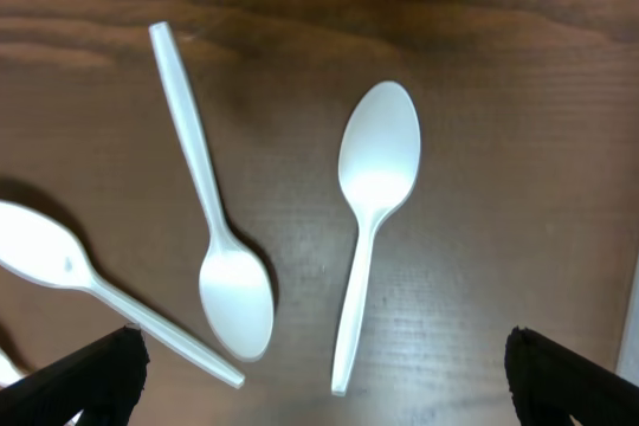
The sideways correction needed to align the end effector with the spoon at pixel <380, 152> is 28 millimeters to the right.
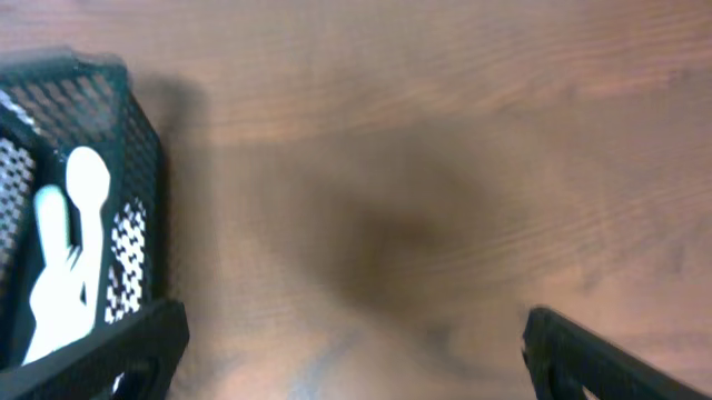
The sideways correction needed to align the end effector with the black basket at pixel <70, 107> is 231 millimeters to the left.
